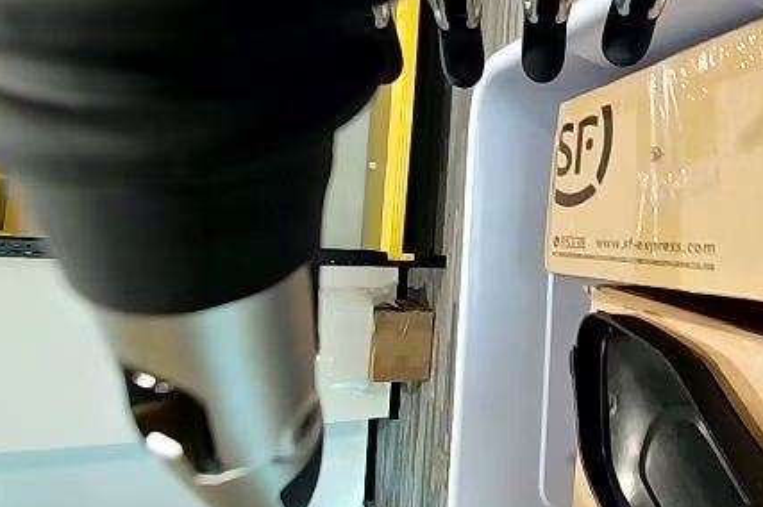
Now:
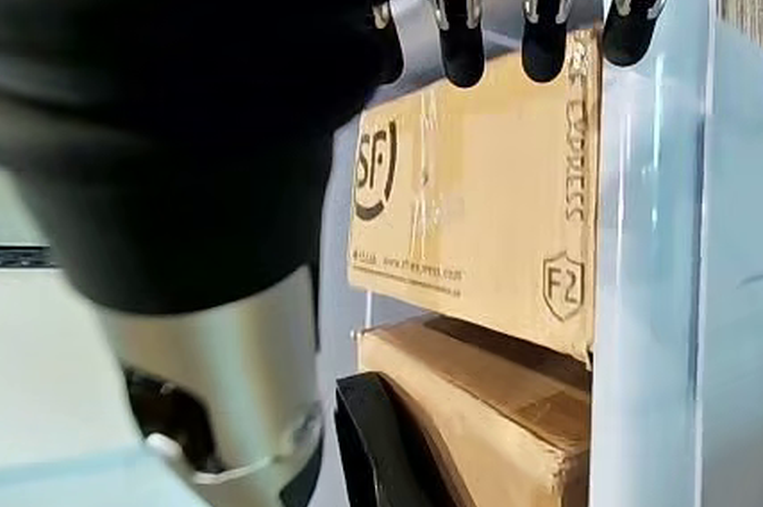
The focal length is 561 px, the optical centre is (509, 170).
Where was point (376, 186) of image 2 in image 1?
[584, 171]
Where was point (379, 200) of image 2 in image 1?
[589, 184]
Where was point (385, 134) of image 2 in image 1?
[596, 119]
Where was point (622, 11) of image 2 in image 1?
on the gripper
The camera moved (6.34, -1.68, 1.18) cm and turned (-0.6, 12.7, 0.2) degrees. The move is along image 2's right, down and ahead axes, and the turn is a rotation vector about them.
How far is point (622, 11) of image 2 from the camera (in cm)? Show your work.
Same point in image 1: it moves with the camera, so can't triangulate
Estimated depth ≈ 13.1 cm
